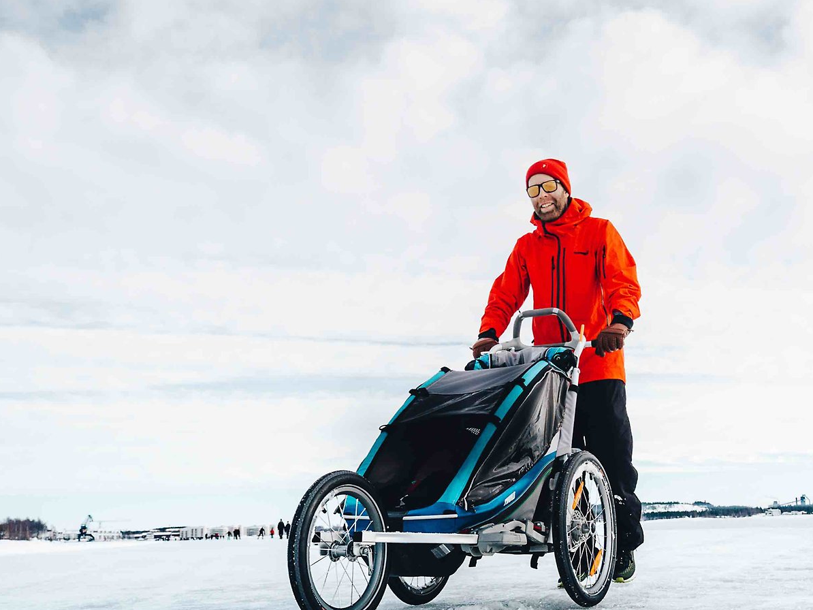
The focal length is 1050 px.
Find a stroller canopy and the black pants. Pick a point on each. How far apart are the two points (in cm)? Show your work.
Stroller canopy: at (466, 436), depth ≈ 347.7 cm
Black pants: at (612, 451), depth ≈ 434.4 cm
Gap across the image ≈ 54.2 cm
Depth gap = 434.4 - 347.7 = 86.7 cm
Total distance = √(gap across the image² + depth gap²) = √(54.2² + 86.7²) = 102.2 cm
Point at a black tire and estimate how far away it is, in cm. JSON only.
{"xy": [325, 566], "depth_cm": 322.7}
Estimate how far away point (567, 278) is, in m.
4.371
